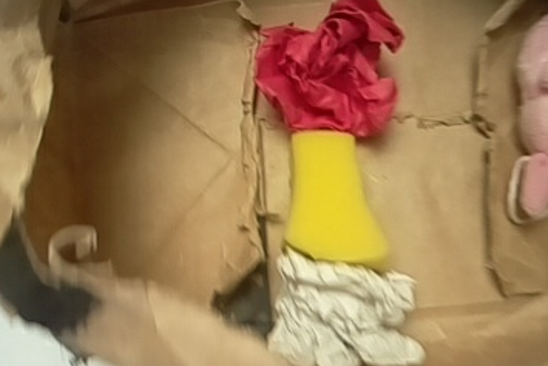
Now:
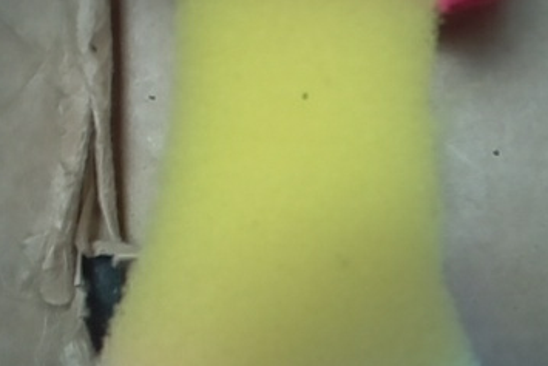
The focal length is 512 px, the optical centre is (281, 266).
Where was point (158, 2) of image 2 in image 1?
[271, 135]
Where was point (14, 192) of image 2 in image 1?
[225, 199]
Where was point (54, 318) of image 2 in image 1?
[244, 240]
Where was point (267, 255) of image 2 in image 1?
[325, 200]
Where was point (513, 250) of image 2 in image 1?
[393, 207]
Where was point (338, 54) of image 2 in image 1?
[337, 153]
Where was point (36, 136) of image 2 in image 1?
[232, 180]
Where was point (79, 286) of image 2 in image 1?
[254, 227]
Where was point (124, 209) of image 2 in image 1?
[266, 202]
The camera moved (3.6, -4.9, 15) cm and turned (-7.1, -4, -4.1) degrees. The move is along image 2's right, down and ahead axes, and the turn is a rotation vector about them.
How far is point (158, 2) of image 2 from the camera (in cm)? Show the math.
Same point in image 1: (271, 135)
Lens distortion: too large to triangulate
Depth by eye ≈ 7.5 cm
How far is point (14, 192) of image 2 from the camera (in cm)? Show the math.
Same point in image 1: (225, 199)
Lens distortion: small
Corrected for the turn = (225, 199) rotated by (7.1, 4, 4.1) degrees = (267, 131)
Disparity in x = 267 − 14 = 253 px
Pixels from centre = 267 − 281 = -14 px
Depth = (focal length × move right − pixels from centre × move ahead) / disparity = (512 × 3.6 − (-14) × 15) / 253 = (1843.2 − (-210)) / 253 = 2053.2 / 253 = 8.1 cm
